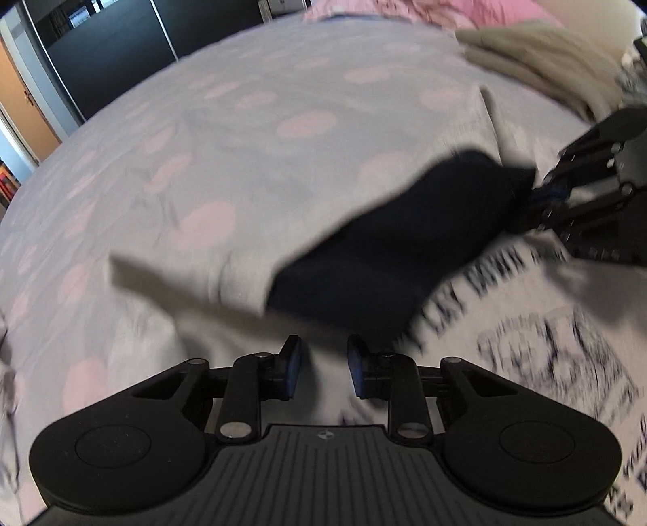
Operator: am i right that the spot at (336, 516) is further from camera than the spot at (149, 198)
(Y/N)
Robot: N
Operator: closer one? the spot at (306, 230) / the grey duvet cover near (251, 134)
Robot: The spot at (306, 230), I think.
Operator: Give me the range from the camera to the spot at (158, 110).
Robot: 0.499 meters.
Operator: Give the 3D distance separating the grey duvet cover near (251, 134) and the spot at (158, 110).
Robot: Approximately 0.357 meters.
Operator: depth from camera for the spot at (79, 230)
Robot: Close to 0.309 meters.
